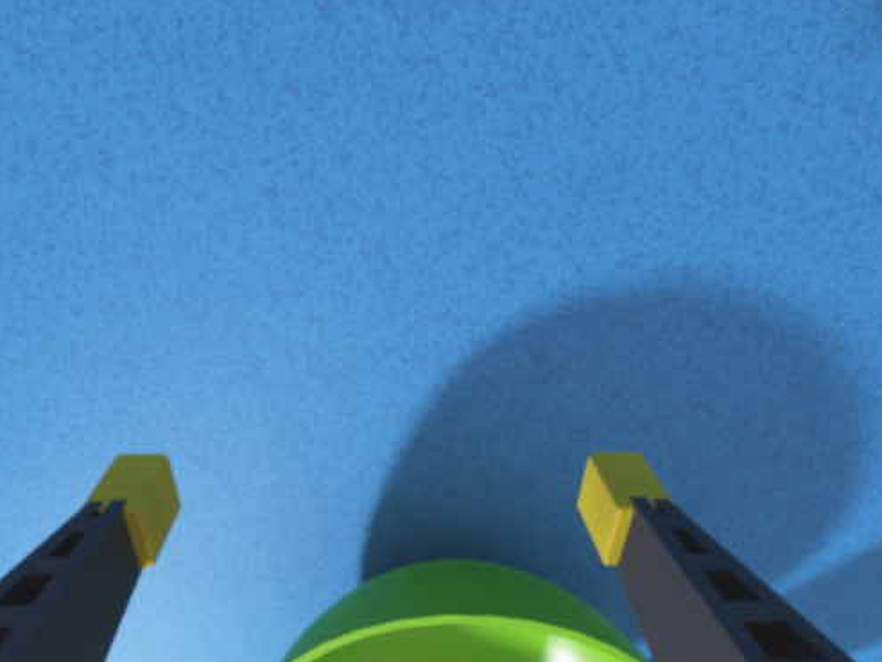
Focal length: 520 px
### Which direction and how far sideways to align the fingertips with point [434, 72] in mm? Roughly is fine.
Right: 13 millimeters

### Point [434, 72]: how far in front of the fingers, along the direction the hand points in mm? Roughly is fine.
Approx. 54 millimeters

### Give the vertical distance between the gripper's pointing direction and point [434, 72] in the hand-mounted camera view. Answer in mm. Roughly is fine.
Up: 70 millimeters

